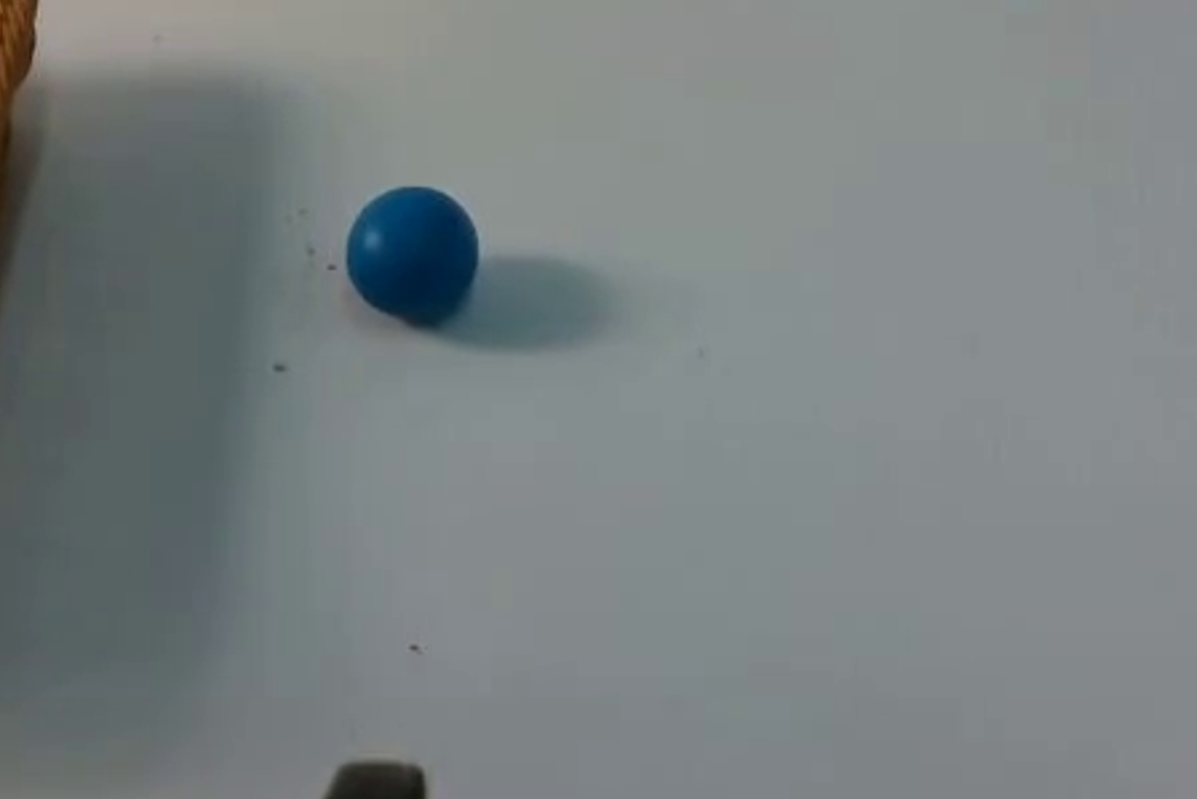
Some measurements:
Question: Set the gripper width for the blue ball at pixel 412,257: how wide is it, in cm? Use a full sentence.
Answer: The span of the blue ball at pixel 412,257 from edge to edge is 4.2 cm.

